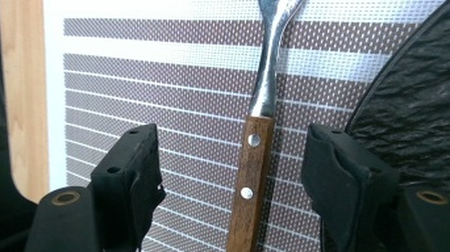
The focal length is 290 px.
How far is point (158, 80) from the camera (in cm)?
16.7
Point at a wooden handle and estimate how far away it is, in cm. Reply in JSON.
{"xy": [254, 151], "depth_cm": 13.8}
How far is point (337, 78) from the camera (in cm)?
12.1
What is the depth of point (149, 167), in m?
0.097
